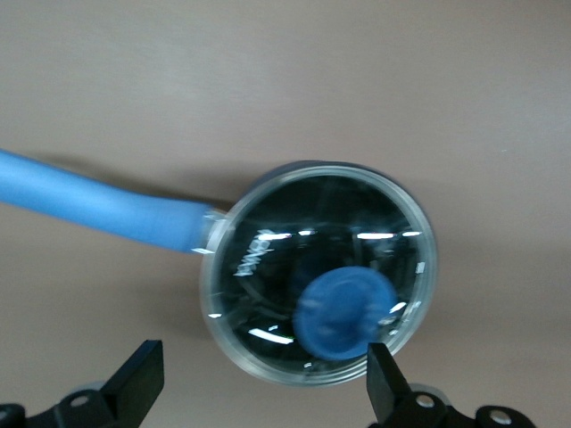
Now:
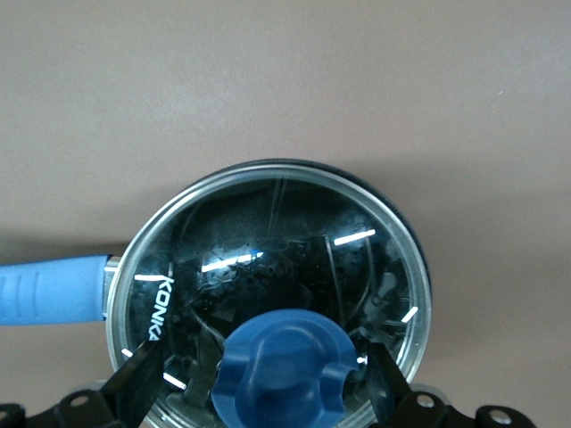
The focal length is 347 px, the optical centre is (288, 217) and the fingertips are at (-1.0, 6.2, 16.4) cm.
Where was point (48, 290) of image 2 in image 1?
[169, 221]
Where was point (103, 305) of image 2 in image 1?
[198, 242]
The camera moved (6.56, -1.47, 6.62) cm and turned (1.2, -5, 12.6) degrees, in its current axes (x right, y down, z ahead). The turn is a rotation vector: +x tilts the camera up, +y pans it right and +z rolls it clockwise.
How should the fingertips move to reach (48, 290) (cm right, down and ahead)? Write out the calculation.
Match in image 1: (169, 221)
Lens distortion: small
Without the rotation = (169, 221) rotated by (-1.2, 5, -12.6) degrees = (206, 250)
Parallax in x = 206 − 48 = 158 px
Pixels from centre = 206 − 288 = -82 px
Depth = (focal length × move right − pixels from centre × move ahead) / parallax = (347 × 6.56 − (-82) × 6.62) / 158 = (2276.32 − (-542.84)) / 158 = 2819.16 / 158 = 17.8 cm
Right of the camera ≈ -12.5 cm
Down from the camera ≈ 3.8 cm
From the fingertips = (right, down, depth) − fingertips = (-12.5, 3.8, 17.8) − (-1.0, 6.2, 16.4) = (-11.5, -2.4, 1.4) cm
Between the fingers? no
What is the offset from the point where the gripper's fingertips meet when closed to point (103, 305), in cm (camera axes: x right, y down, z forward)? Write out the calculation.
Match in image 1: (198, 242)
Lens distortion: small
Without the rotation = (198, 242) rotated by (-1.2, 5, -12.6) degrees = (238, 264)
Parallax in x = 238 − 103 = 135 px
Pixels from centre = 238 − 288 = -50 px
Depth = (focal length × move right − pixels from centre × move ahead) / parallax = (347 × 6.56 − (-50) × 6.62) / 135 = (2276.32 − (-331)) / 135 = 2607.32 / 135 = 19.3 cm
Right of the camera = (x − centre x) × depth / focal length = (103 − 288) × 19.3 / 347 = -10.3 cm
Down from the camera = (y − centre y) × depth / focal length = (305 − 217) × 19.3 / 347 = 4.9 cm
From the fingertips = (right, down, depth) − fingertips = (-10.3, 4.9, 19.3) − (-1.0, 6.2, 16.4) = (-9.3, -1.3, 2.9) cm
Between the fingers? no
